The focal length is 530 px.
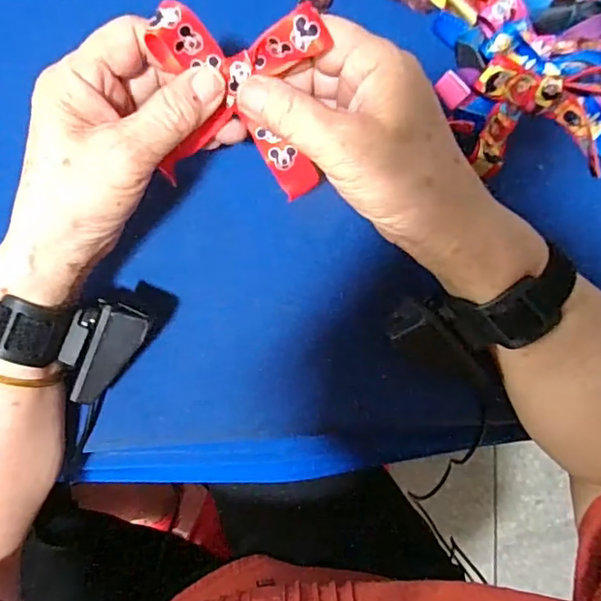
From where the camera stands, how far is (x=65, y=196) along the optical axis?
248 mm

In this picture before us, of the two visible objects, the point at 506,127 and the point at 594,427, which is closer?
the point at 594,427

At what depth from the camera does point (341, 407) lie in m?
0.38

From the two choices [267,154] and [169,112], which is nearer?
[169,112]

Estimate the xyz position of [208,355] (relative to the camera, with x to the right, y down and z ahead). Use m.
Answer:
(-0.062, 0.037, 0.349)

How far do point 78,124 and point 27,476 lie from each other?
20.3cm

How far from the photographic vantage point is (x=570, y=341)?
29.6 centimetres

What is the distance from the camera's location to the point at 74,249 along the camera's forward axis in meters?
0.26

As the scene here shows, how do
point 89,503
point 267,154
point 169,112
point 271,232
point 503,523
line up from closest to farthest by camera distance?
point 169,112 < point 267,154 < point 271,232 < point 89,503 < point 503,523

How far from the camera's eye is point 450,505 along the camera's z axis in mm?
1159

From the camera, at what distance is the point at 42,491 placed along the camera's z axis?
310 mm

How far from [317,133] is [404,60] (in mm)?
55

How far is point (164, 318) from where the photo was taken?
13.61 inches

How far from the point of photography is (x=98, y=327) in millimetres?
289

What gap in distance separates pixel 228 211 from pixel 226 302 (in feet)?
0.19

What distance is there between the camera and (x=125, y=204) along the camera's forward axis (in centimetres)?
25.6

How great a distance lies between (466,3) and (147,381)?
0.32 m

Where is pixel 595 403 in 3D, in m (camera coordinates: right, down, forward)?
(0.163, 0.058, 0.311)

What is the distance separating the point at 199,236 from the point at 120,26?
0.13 metres

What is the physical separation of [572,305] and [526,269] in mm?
36

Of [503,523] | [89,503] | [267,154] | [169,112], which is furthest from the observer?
[503,523]

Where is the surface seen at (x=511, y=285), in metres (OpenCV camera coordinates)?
(0.106, -0.007, 0.284)
